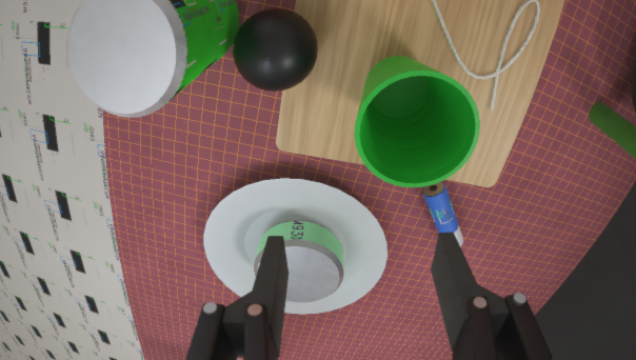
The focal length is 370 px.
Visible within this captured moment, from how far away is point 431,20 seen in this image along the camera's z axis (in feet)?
0.793

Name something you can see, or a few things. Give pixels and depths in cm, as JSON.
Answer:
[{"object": "cylinder", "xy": [627, 135], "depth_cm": 21.6}, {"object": "battery", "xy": [442, 210], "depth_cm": 30.5}, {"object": "ball", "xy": [275, 50], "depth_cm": 20.7}, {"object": "can", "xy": [148, 38], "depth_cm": 15.3}, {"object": "plate", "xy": [295, 203], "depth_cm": 32.5}, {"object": "cup", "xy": [414, 123], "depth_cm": 26.7}]

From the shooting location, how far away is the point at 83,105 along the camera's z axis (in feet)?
3.445

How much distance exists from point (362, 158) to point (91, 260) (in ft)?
5.547

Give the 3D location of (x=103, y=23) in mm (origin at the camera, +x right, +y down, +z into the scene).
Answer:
(-105, -77, 148)

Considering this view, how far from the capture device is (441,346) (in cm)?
45.6

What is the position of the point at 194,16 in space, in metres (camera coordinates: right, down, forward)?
(-0.063, -0.084, 0.167)

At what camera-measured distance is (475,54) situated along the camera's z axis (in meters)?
0.252

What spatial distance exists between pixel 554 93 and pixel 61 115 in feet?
4.538

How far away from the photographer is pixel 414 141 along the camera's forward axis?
25.2 cm

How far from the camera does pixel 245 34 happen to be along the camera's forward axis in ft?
0.689

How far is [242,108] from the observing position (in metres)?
0.288

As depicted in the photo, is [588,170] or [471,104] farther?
[588,170]

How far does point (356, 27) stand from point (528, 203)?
0.236 m

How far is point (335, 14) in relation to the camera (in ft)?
0.802

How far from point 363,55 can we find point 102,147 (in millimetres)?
1179
